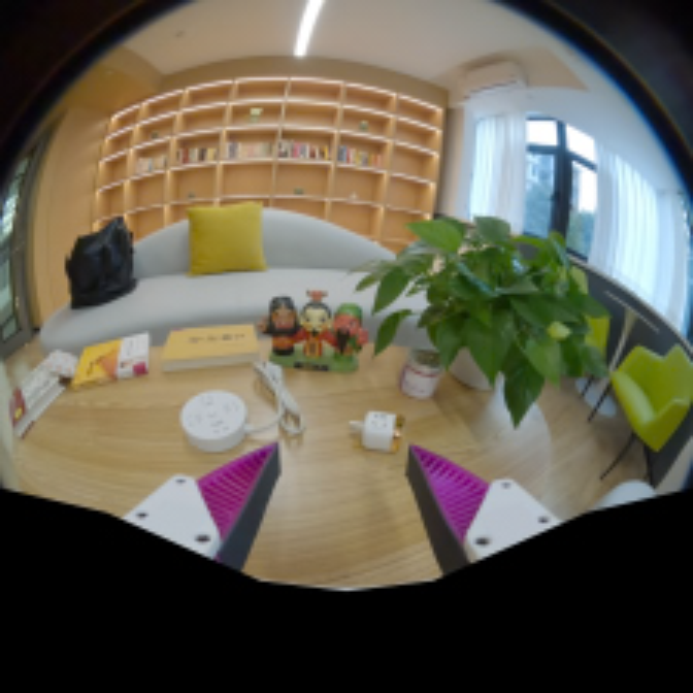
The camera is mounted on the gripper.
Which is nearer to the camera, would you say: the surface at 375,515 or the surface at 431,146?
the surface at 375,515
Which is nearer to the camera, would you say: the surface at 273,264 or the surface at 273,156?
the surface at 273,264
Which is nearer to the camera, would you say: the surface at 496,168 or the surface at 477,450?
the surface at 477,450
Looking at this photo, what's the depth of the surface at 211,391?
~0.4 m
